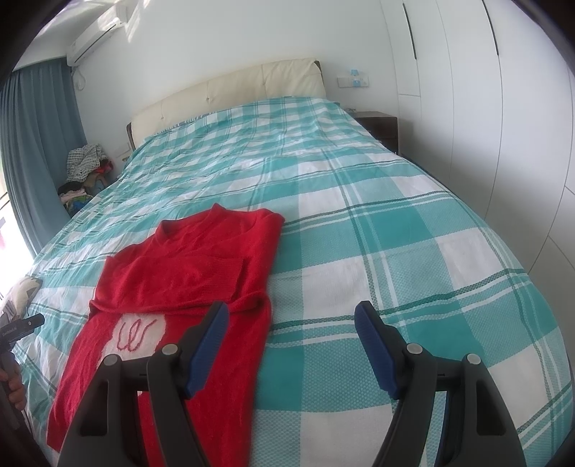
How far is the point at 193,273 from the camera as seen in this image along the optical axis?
28.2cm

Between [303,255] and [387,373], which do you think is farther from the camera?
[303,255]

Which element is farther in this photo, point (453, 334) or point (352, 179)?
point (352, 179)

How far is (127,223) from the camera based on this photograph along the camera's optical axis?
20.16 inches

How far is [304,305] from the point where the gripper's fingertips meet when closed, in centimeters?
10.5

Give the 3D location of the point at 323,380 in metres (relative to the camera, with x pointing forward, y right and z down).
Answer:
(0.161, 0.028, 0.113)

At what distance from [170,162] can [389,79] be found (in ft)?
5.774

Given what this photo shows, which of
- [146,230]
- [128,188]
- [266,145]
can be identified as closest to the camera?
[146,230]

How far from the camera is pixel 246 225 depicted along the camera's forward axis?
0.343m

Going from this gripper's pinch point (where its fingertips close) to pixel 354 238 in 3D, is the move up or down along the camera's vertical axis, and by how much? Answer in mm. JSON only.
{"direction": "up", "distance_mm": 47}

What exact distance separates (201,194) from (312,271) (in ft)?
1.325

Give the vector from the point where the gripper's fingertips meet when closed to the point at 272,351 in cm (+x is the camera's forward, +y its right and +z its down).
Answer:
(6.5, -1.8, 6.3)

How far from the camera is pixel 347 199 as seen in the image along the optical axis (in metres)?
0.342

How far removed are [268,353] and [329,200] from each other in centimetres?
25.3

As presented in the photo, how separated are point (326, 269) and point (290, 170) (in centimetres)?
32.9

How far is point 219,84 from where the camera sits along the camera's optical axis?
4.004 feet

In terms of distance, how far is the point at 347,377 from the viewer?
15.9 centimetres

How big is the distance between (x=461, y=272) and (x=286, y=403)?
0.225 metres

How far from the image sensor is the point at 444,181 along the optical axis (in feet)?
3.760

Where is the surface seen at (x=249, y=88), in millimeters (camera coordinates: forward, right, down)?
(1239, -287, -1108)

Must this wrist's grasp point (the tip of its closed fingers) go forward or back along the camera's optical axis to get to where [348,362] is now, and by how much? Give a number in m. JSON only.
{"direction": "forward", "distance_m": 0.040}

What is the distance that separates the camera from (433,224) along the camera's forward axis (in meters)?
0.248

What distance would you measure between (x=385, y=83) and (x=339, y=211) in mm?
1765

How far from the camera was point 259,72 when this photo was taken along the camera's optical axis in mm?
1189

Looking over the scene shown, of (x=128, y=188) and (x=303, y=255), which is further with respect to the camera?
(x=128, y=188)

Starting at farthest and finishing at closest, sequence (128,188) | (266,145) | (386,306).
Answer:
(128,188) > (266,145) > (386,306)

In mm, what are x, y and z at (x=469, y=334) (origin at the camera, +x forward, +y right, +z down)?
(147, 170, 83)
